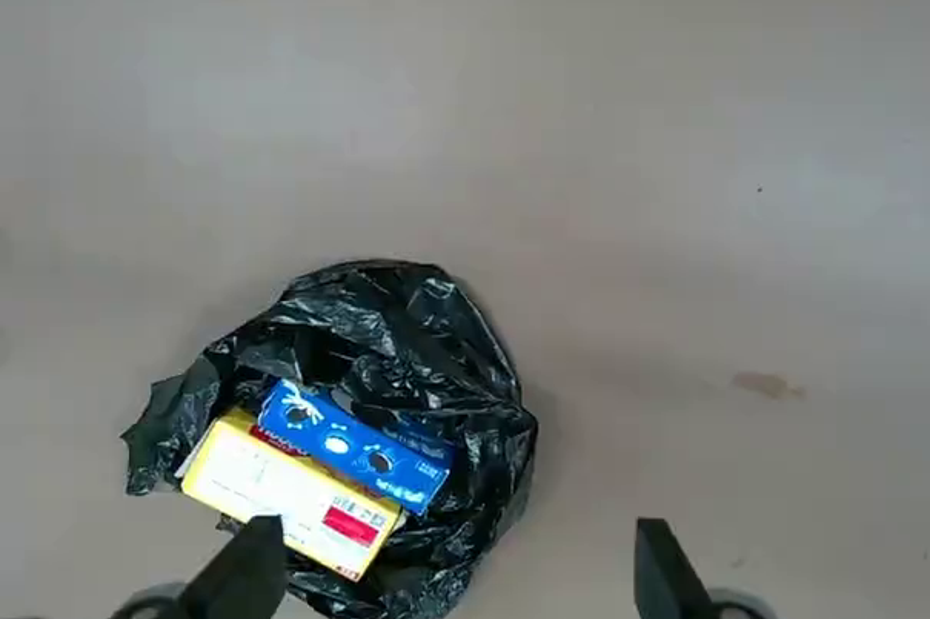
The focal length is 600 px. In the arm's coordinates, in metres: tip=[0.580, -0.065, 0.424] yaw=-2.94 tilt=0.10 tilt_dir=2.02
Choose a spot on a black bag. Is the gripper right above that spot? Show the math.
Black bag: at (403, 326)
Where the gripper would land: (482, 288)
Gap right in the image: about -0.063 m
Gap up in the image: about -0.018 m
Image right, in the arm's axes = (cos(yaw), sin(yaw)) = (cos(-2.94), sin(-2.94)) = (-0.980, -0.200)
Image up, in the arm's axes = (-sin(yaw), cos(yaw)) = (0.200, -0.980)
Move = gap right * image right + gap up * image up = -0.063 * (-0.980, -0.200) + (-0.018) * (0.200, -0.980) = (0.058, 0.030) m
New position = tip + move = (0.580, -0.065) + (0.058, 0.030) = (0.638, -0.035) m
Length of the move = sqrt(0.058^2 + 0.030^2) = 0.065 m
Lined up (within 0.02 m)? 0.065 >= 0.02, so no
